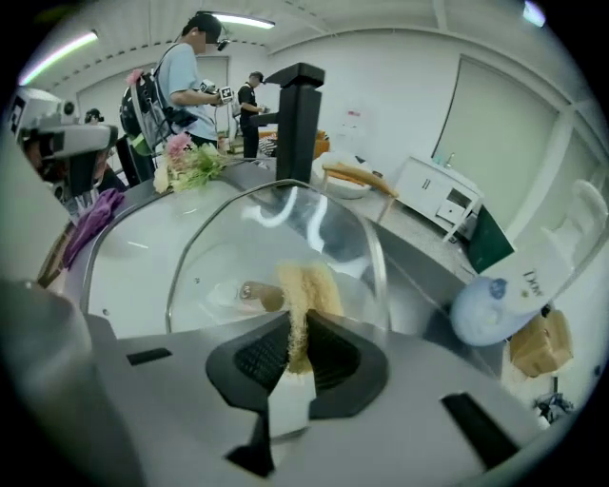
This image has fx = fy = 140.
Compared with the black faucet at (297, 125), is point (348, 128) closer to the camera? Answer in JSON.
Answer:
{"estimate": false}
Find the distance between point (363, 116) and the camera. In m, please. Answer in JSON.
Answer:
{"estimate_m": 1.728}
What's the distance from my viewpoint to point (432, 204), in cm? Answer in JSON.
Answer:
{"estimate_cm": 141.6}
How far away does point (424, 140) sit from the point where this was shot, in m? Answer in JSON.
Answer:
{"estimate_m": 1.423}
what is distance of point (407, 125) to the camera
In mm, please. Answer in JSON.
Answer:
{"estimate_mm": 1467}
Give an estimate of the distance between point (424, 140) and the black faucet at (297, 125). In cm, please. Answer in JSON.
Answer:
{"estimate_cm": 248.3}
